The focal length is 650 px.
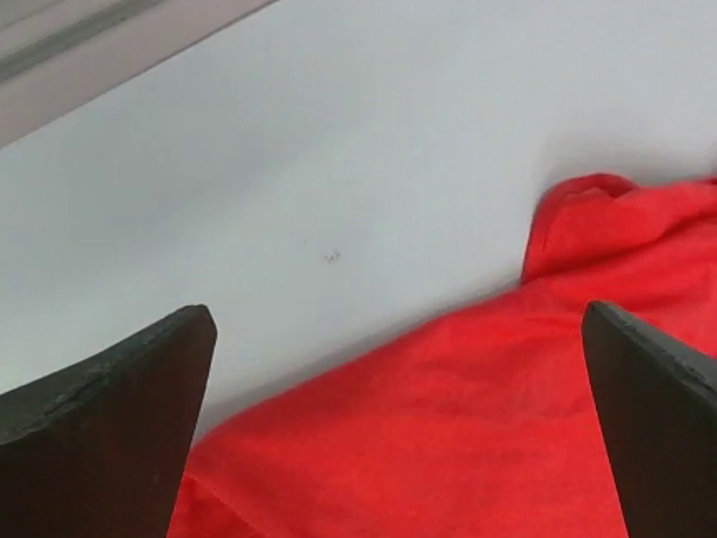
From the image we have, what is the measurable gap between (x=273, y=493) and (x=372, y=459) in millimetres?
43

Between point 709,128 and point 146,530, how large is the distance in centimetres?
40.2

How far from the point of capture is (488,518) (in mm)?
286

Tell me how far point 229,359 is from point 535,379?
14.4 centimetres

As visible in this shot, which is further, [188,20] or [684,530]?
[188,20]

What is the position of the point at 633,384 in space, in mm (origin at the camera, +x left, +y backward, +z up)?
(-51, -116, -21)

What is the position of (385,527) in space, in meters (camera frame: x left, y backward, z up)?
(-0.011, -0.267, -0.106)

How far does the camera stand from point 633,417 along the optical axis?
0.12 m

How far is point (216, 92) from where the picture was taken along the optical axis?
26.4 cm

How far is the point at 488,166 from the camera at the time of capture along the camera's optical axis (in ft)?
1.04

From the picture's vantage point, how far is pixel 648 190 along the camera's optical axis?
0.33m

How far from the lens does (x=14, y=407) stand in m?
0.09

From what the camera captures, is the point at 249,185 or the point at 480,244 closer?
the point at 249,185

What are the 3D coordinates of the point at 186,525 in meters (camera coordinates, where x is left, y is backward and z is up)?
(0.063, -0.243, -0.094)

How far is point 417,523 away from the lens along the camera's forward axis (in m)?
0.27

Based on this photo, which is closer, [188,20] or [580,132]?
[188,20]

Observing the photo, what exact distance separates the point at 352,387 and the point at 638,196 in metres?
0.18

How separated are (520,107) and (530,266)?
0.08m

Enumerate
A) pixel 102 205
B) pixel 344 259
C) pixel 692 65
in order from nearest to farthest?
pixel 102 205, pixel 344 259, pixel 692 65

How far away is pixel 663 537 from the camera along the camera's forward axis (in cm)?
10.4

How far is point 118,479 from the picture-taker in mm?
105

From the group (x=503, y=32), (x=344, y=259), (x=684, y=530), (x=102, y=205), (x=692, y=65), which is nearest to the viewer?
(x=684, y=530)

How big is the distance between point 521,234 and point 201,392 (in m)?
0.22
